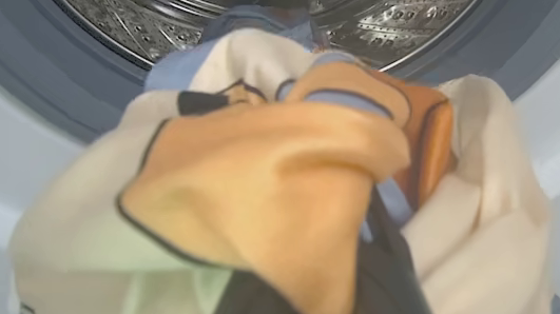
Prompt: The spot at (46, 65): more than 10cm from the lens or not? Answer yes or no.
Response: yes

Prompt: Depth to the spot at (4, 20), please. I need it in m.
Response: 0.222m

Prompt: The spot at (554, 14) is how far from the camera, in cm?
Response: 24.1cm

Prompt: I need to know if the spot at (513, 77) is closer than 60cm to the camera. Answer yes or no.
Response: yes

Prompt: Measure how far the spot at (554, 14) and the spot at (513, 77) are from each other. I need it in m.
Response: 0.041m

